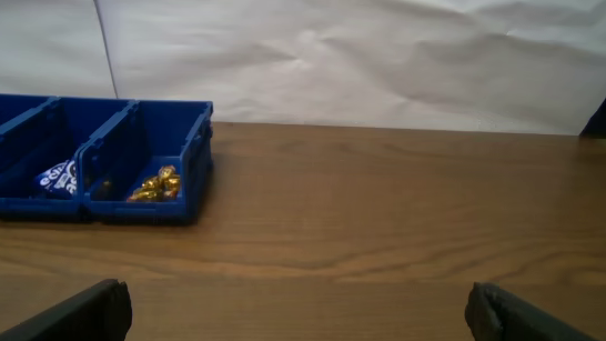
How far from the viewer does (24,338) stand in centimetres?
6.6

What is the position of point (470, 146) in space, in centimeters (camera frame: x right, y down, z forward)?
(26.2, -3.8, 57.0)

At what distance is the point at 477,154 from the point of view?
546mm

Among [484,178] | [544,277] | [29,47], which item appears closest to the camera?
[544,277]

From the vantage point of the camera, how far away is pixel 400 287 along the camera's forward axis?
0.32m

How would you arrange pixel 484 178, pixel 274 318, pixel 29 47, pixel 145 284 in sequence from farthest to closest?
pixel 29 47
pixel 484 178
pixel 145 284
pixel 274 318

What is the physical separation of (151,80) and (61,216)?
27.2cm

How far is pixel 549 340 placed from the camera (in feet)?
0.23

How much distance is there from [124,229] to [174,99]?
272mm

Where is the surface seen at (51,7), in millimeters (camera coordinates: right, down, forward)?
(-354, -230, 508)

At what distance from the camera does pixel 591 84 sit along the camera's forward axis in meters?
0.57

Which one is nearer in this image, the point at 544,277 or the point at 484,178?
the point at 544,277

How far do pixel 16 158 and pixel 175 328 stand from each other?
26.7cm

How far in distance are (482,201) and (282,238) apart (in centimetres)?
25.1

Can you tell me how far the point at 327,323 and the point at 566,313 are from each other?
0.20 meters

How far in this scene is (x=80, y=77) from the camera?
0.56 meters

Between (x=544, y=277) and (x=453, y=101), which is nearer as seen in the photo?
(x=544, y=277)

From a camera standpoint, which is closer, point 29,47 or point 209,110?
point 209,110

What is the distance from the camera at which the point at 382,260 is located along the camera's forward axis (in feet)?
1.13

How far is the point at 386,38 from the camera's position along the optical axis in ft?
1.74

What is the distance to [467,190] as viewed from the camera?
1.505ft

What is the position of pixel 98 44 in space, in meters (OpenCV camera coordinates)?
(-0.302, -0.185, 0.533)

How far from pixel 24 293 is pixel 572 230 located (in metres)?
0.54
